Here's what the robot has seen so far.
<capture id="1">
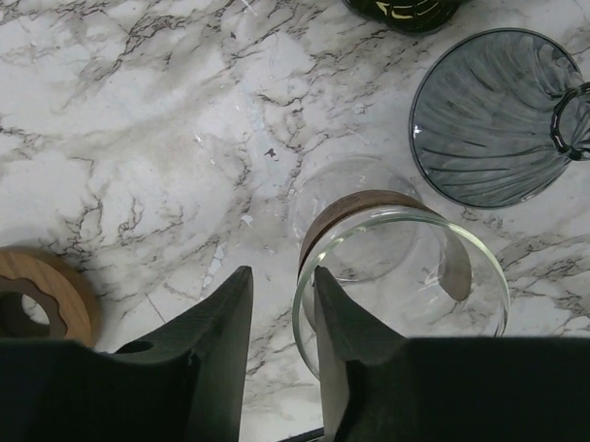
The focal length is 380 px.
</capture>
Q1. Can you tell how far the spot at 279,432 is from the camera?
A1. 29.7 cm

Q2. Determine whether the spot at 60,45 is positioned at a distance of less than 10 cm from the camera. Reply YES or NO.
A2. NO

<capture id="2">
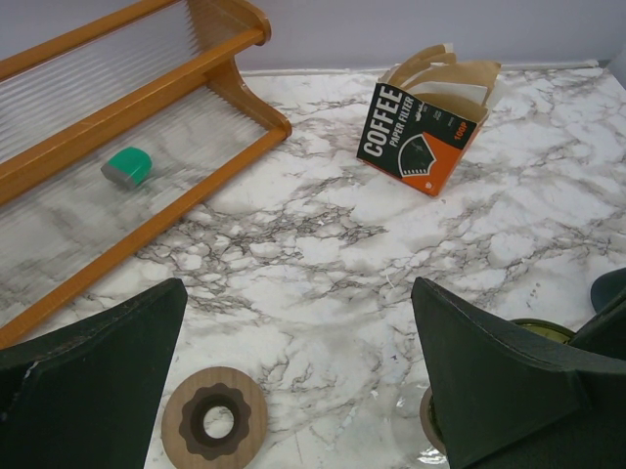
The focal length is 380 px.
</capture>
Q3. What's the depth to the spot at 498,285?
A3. 49.5 cm

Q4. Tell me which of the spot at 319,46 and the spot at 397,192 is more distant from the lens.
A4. the spot at 319,46

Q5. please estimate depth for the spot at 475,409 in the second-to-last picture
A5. 3.0 cm

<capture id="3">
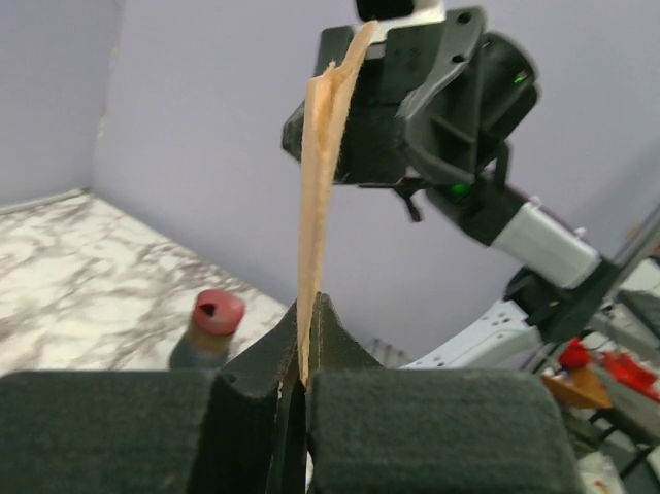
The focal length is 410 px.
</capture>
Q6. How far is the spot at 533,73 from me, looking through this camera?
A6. 30.8 cm

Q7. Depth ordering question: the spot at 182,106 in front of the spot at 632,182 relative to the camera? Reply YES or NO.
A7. NO

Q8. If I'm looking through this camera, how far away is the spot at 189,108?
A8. 82.4 cm

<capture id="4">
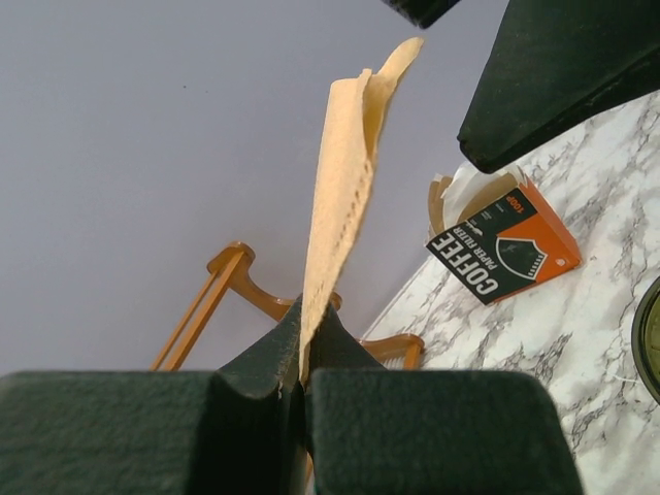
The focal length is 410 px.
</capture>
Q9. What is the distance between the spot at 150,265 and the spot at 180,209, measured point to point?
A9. 9.9 cm

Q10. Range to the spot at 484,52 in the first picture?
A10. 22.6 cm

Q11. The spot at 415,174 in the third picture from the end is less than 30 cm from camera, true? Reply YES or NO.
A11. NO

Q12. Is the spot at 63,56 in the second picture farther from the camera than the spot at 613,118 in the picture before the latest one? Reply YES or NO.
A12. NO

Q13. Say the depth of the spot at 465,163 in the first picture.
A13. 24.2 cm

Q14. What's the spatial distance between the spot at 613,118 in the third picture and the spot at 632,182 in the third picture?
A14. 11.2 cm

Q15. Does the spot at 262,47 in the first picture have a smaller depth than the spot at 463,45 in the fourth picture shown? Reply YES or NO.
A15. YES

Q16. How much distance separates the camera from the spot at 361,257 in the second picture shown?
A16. 49.8 cm

